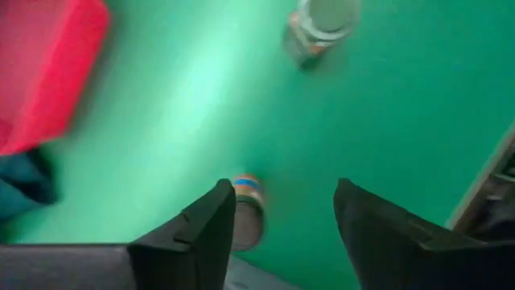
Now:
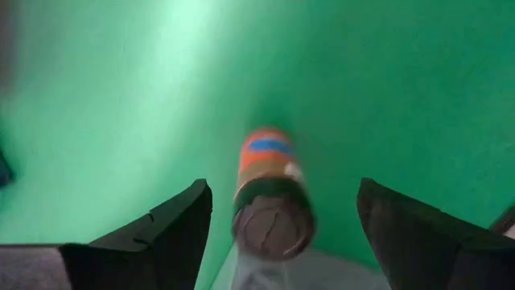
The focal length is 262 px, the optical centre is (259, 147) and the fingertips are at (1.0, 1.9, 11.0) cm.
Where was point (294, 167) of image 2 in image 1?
[259, 196]
